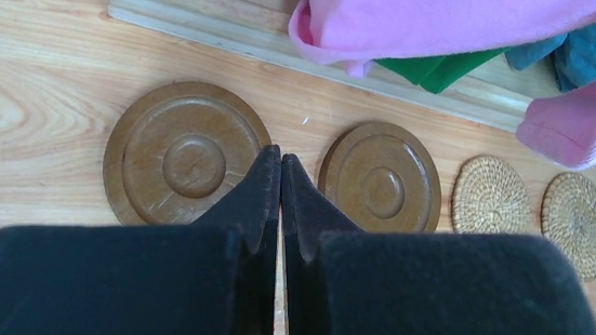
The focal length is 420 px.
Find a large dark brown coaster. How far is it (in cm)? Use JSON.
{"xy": [187, 142], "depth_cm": 27.2}
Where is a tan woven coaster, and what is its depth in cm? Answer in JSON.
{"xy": [574, 213], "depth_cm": 42.4}
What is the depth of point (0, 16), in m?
0.245
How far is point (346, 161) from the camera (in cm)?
31.6
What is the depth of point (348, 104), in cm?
33.7
